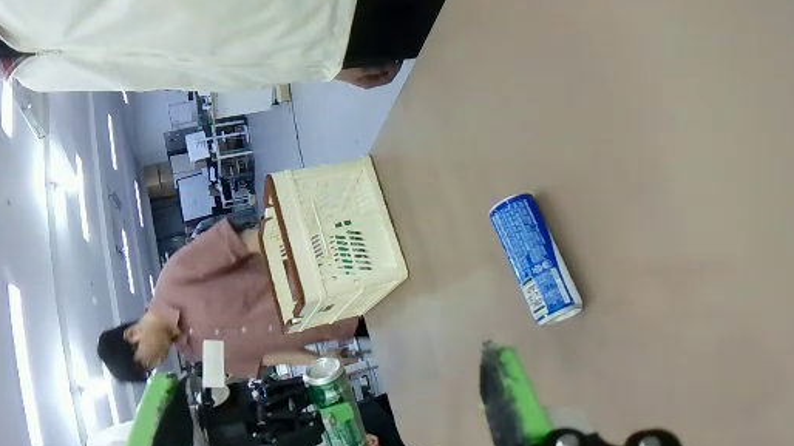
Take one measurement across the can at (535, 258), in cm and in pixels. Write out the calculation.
Real span: about 5.0 cm
Edges: (512, 269), (556, 249)
Span in the image = sqrt((556 - 512)^2 + (269 - 249)^2) = 48 px
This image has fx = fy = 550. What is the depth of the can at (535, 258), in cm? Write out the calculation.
Depth = focal length * real span / span in the image = 550 * 5.0 / 48 = 57.3 cm
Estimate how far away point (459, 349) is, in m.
0.853
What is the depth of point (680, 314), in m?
0.400
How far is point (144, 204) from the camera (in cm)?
489.0
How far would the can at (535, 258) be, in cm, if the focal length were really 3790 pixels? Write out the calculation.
Depth = focal length * real span / span in the image = 3790 * 5.0 / 48 = 394.8 cm
